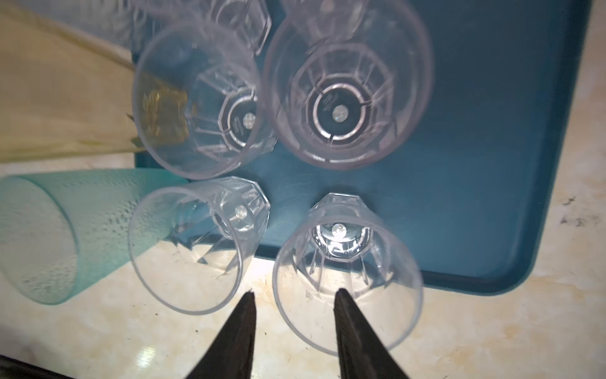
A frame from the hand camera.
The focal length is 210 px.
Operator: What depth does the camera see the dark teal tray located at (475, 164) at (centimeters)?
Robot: Roughly 18.2 centimeters
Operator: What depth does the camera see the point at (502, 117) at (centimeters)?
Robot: Roughly 17.5 centimeters
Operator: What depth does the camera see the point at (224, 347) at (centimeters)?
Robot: Roughly 6.5 centimeters
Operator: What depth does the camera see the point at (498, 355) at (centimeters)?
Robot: Roughly 19.8 centimeters
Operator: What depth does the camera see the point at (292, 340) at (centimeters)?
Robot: Roughly 23.7 centimeters
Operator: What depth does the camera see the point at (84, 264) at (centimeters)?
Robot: Roughly 12.8 centimeters
